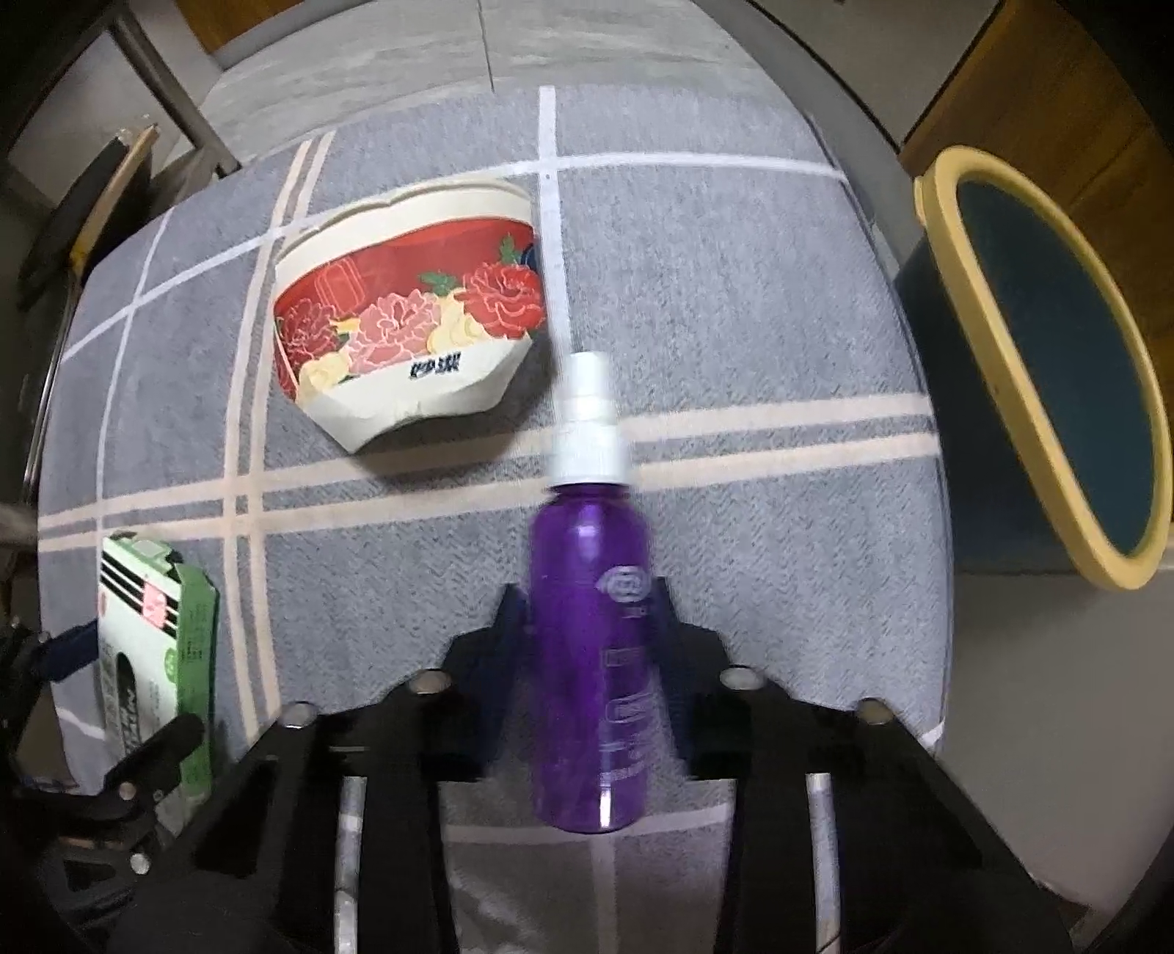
distance the red flowered paper bowl located at (x=409, y=306) and the purple spray bottle located at (x=588, y=541)
Tell me briefly.
Roughly 7.9 cm in a straight line.
Does the width of the purple spray bottle exceed 1 cm?
yep
